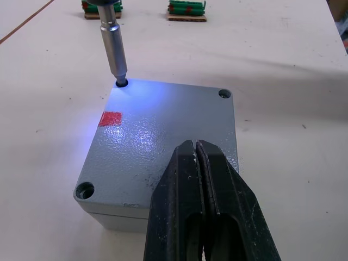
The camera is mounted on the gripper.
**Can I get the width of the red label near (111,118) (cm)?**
Something like 1.1 cm.

